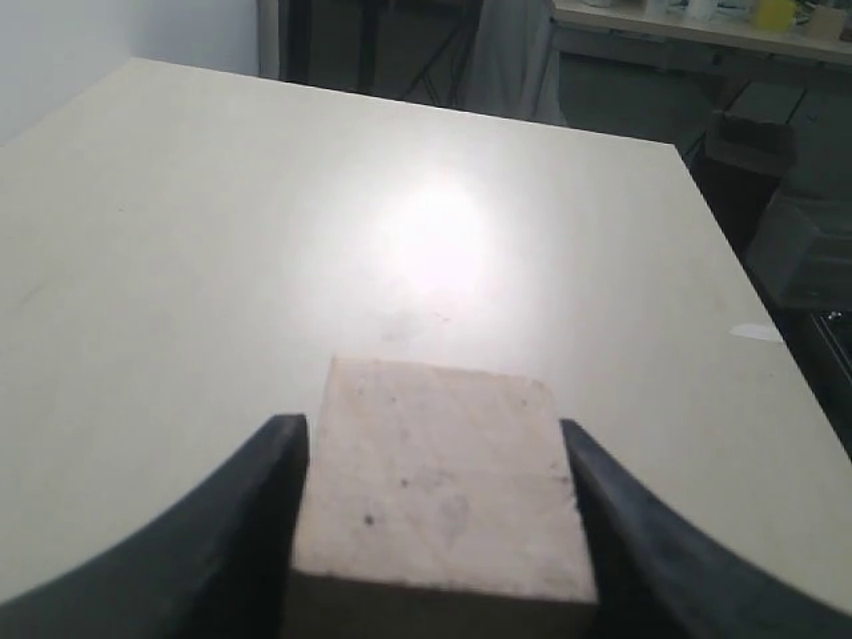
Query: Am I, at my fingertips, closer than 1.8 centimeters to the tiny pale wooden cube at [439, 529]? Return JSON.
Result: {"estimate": false}
